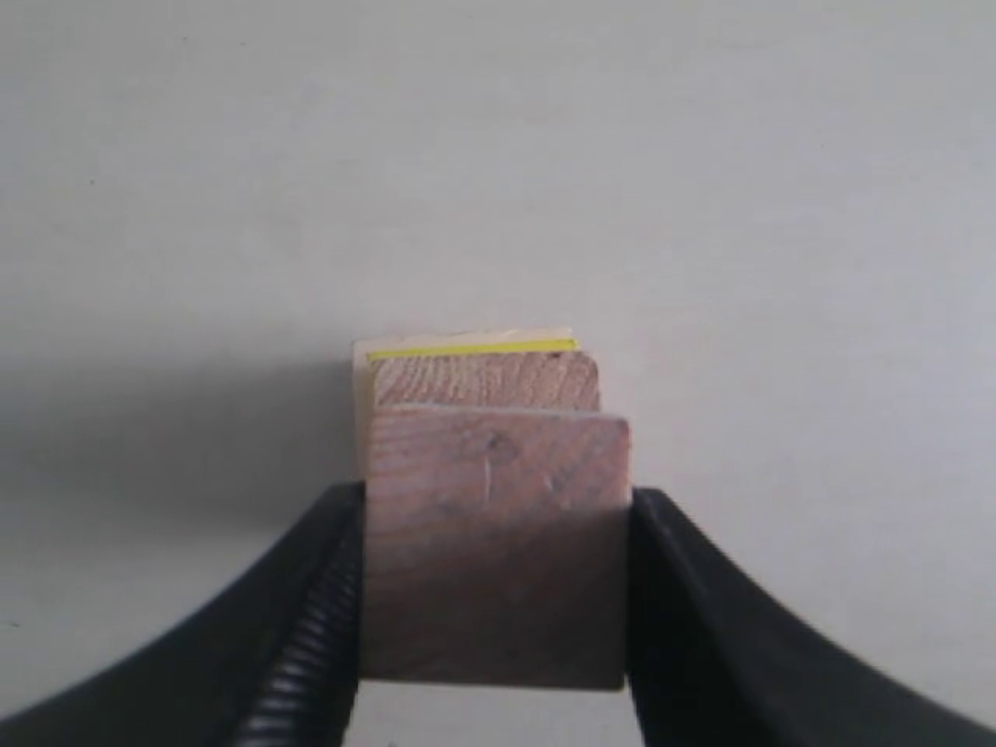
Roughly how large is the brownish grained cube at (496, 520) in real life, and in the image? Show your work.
Physical span ≈ 3.7 cm
Opposite edges: (491, 683), (501, 409)
Apparent span = √((501 − 491)² + (683 − 409)²) = 274 px
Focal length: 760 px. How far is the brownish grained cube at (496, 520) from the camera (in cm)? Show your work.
Distance from the camera = focal length × physical span ÷ apparent span = 760 × 3.7 ÷ 274 = 10.3 cm
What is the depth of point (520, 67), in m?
0.363
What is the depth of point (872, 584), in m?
0.348
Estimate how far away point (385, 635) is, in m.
0.076
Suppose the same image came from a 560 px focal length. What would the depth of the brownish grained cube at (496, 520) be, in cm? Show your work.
Distance from the camera = focal length × physical span ÷ apparent span = 560 × 3.7 ÷ 274 = 7.6 cm
